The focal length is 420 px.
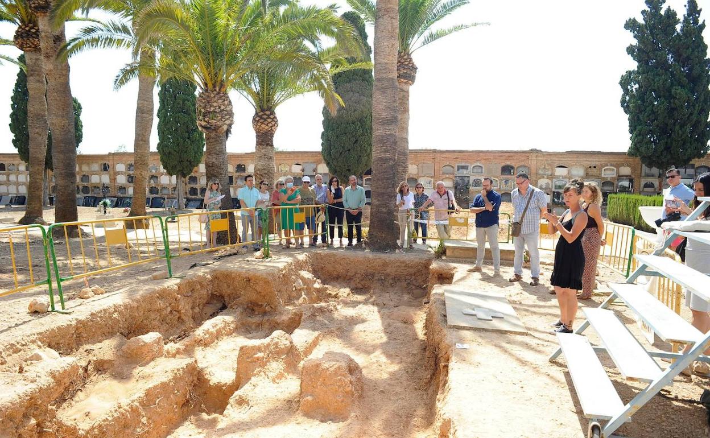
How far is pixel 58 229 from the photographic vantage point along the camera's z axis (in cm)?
1101

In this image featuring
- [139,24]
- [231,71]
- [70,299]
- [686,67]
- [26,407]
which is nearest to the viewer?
[26,407]

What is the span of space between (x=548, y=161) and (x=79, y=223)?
20379 millimetres

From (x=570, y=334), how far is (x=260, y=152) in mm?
11325

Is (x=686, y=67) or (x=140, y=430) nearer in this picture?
(x=140, y=430)

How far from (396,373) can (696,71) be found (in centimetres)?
2192

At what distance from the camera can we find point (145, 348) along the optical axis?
500cm

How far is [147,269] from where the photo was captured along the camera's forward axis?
7.38m

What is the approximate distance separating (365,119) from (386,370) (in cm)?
1436

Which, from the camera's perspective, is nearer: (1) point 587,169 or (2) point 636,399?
(2) point 636,399

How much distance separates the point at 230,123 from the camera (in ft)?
33.9

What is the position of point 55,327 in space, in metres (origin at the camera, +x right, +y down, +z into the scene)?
(-3.21, 1.16, 4.54)

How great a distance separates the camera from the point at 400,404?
4422mm

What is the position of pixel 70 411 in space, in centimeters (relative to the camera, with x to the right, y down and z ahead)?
(-269, 182, 400)

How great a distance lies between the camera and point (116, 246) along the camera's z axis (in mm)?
10273

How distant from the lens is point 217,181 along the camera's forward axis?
9547mm

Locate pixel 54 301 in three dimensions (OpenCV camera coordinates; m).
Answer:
(-3.76, 1.03, 5.30)

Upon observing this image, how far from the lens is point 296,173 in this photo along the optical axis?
74.6 feet

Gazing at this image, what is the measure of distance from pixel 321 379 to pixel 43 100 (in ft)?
46.2

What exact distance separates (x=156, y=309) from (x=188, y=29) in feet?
20.4

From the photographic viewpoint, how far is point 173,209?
21750mm

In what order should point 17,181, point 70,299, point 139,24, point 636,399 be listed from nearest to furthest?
1. point 636,399
2. point 70,299
3. point 139,24
4. point 17,181

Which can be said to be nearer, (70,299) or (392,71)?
(70,299)
